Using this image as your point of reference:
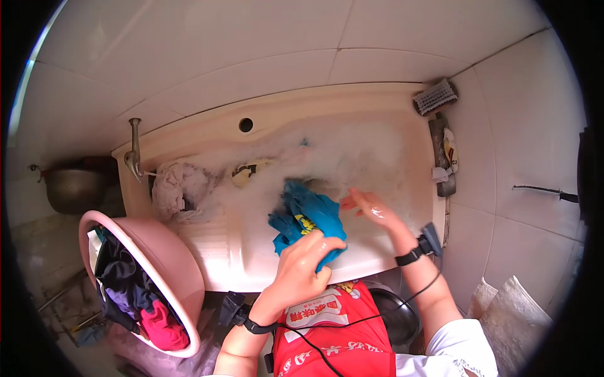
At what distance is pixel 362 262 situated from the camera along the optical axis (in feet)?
1.528

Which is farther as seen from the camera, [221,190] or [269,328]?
[221,190]

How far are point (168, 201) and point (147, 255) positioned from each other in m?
0.249

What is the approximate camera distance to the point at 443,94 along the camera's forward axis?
12.84 inches

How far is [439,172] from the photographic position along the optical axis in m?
0.396

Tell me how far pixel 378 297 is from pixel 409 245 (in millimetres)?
731

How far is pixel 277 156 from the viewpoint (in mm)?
520

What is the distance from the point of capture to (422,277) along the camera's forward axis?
285mm

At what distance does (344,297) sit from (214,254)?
1.358 feet

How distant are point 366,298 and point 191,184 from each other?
64.7cm

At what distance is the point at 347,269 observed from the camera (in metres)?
0.467

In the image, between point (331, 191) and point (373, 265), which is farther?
point (331, 191)

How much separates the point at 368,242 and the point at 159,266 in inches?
21.16

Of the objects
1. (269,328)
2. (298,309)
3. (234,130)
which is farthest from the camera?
(298,309)

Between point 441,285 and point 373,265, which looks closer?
point 441,285

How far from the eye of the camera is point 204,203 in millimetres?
534

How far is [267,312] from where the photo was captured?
9.34 inches

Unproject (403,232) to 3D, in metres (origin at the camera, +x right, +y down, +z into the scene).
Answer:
(0.198, 0.107, 0.319)

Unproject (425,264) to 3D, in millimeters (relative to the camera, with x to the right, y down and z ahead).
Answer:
(244, 169, 285)

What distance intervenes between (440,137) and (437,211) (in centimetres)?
20.7

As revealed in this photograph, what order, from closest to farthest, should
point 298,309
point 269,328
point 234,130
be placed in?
point 269,328 < point 234,130 < point 298,309

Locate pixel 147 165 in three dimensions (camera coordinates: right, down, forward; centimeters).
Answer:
(-52.4, -4.0, 51.0)

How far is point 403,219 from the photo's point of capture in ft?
1.750
